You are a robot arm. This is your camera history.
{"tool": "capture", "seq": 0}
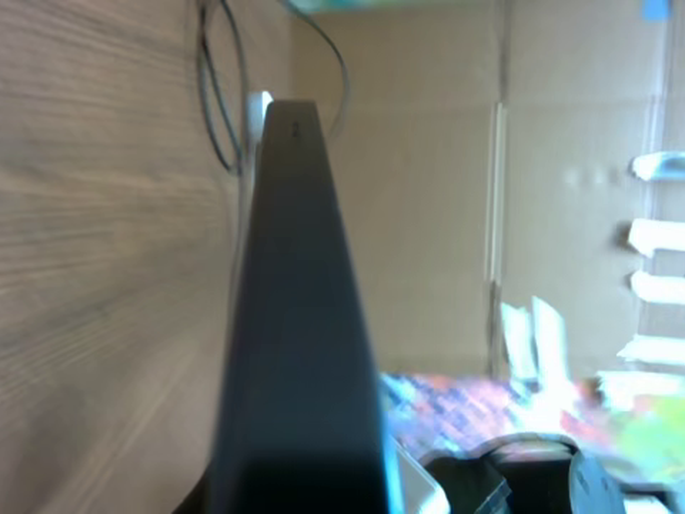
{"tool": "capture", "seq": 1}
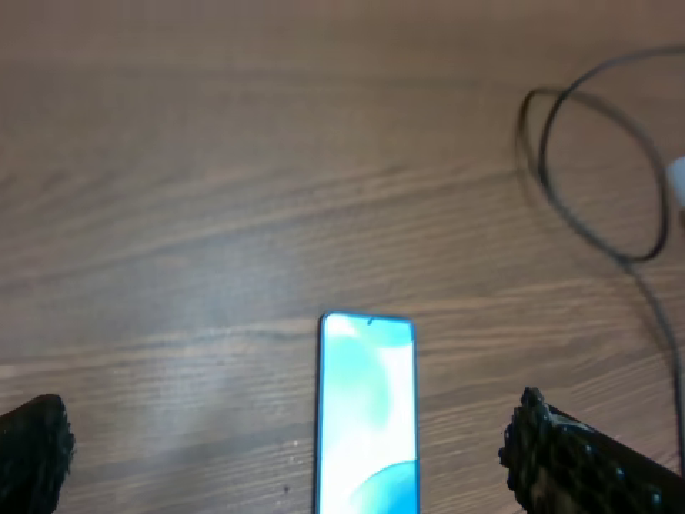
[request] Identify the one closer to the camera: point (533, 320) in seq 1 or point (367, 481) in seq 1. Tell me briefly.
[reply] Pretty sure it's point (367, 481) in seq 1.
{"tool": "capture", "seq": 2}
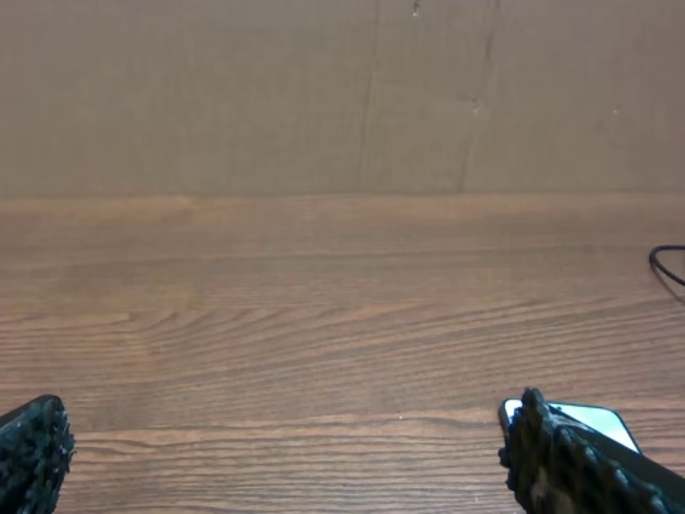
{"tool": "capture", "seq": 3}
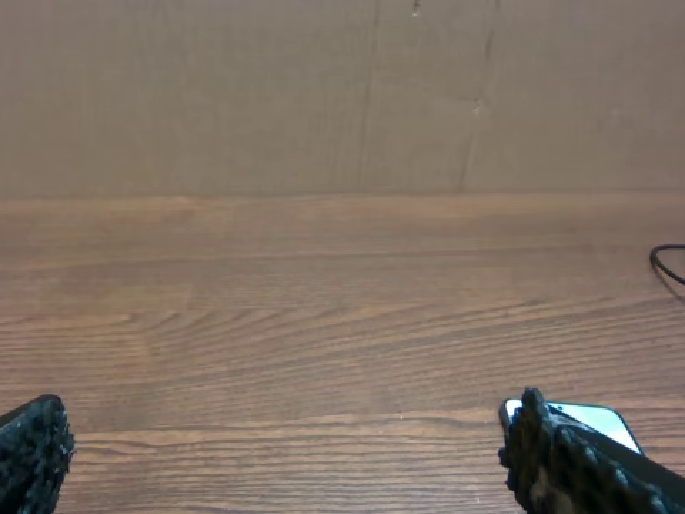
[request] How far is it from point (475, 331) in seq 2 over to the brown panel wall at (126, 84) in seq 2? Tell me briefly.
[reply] Approximately 45.4cm.
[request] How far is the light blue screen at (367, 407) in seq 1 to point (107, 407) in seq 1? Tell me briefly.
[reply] Close to 17.3cm.
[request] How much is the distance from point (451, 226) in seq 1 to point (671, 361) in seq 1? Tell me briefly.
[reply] Roughly 26.7cm in a straight line.
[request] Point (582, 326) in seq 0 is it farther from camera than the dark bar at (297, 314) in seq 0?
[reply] yes
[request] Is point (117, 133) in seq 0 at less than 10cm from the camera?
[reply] no
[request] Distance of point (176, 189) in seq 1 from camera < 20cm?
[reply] no
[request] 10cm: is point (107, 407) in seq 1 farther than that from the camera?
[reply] yes
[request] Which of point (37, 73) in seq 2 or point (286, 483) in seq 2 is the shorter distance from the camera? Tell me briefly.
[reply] Looks like point (286, 483) in seq 2.
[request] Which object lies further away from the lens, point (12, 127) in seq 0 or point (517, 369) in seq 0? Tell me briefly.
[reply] Point (517, 369) in seq 0 is further away.
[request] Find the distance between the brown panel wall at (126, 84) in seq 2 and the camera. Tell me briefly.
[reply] 50.7cm or so.
